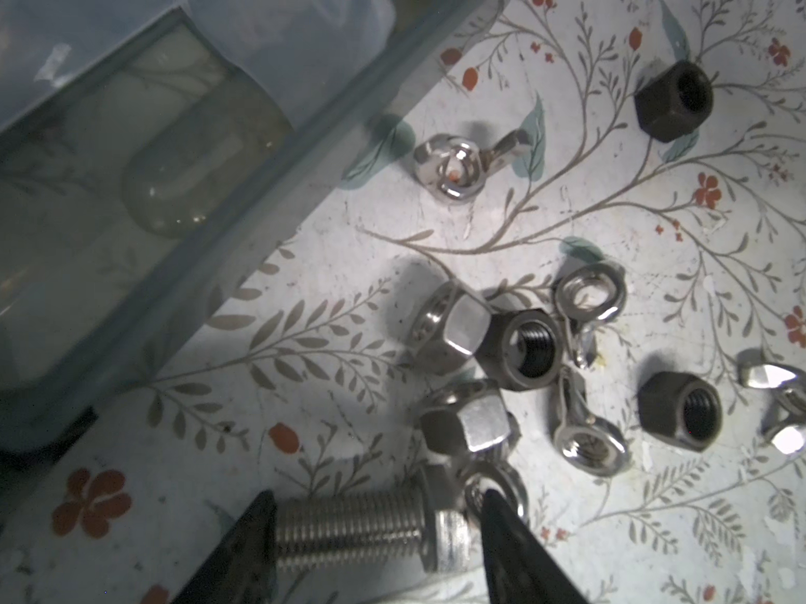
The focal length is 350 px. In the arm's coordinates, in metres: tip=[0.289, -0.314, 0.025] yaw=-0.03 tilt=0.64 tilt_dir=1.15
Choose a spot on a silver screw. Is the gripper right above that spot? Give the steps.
Silver screw: pixel (354, 526)
Where the gripper would land: (377, 508)
Gap right in the picture ≈ -0.007 m
Gap up in the picture ≈ -0.003 m
Picture right, in the arm's axes = (cos(yaw), sin(yaw)) = (cos(-0.03), sin(-0.03)) = (1.000, -0.030)
Picture up, in the arm's axes = (-sin(yaw), cos(yaw)) = (0.030, 1.000)
Move = gap right × picture right + gap up × picture up = -0.007 × (1.000, -0.030) + (-0.003) × (0.030, 1.000) = (-0.007, -0.003) m
New position = tip + move = (0.289, -0.314) + (-0.007, -0.003) = (0.282, -0.317) m
Length of the move = √((-0.007)² + (-0.003)²) = 0.008 m
Lined up (within 0.02 m)? 0.008 < 0.02, so yes
